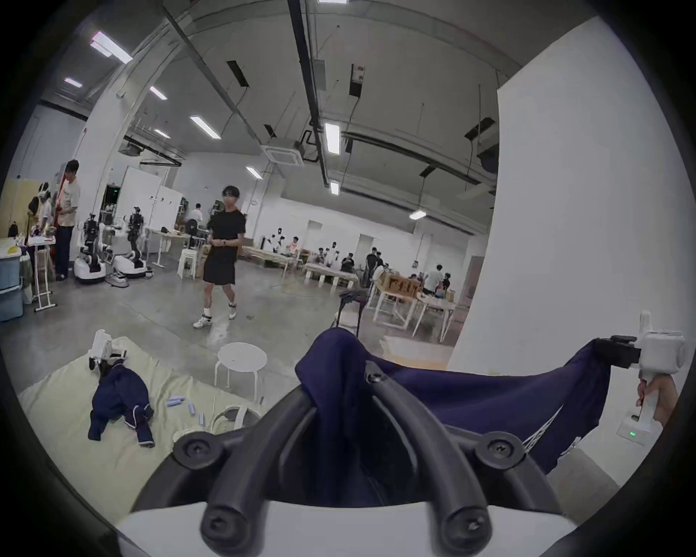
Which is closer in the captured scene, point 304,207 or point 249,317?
point 249,317

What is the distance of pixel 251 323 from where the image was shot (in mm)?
2557

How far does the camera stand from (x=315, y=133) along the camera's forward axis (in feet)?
12.354

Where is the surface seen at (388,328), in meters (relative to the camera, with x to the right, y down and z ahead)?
(0.807, 0.987, 3.955)

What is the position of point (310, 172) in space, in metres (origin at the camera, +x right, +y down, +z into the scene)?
(-1.378, -3.870, 6.875)

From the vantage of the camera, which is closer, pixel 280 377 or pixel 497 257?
pixel 497 257

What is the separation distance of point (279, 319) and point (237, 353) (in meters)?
1.939

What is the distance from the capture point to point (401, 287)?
13.462 feet

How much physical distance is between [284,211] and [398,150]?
4.424 m

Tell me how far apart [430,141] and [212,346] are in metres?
6.516

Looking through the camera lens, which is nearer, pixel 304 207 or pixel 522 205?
pixel 522 205

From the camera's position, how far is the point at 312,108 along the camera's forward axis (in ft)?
9.524

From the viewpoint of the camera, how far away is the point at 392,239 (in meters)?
7.125

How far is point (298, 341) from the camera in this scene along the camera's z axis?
8.224 feet

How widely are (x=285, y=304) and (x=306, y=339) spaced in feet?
4.542

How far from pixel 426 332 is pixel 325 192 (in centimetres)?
566.7

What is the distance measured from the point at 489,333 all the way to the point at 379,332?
9.004 ft

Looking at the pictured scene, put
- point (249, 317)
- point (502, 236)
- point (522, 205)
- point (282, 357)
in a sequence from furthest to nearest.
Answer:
point (249, 317), point (282, 357), point (502, 236), point (522, 205)

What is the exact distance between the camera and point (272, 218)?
22.042ft

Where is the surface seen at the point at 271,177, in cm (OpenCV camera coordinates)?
(-280.9, -369.5, 670.2)

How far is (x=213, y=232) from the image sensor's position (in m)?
1.892

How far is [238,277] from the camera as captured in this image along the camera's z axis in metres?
4.566

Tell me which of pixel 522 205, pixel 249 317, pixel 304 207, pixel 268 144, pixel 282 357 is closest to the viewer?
pixel 522 205
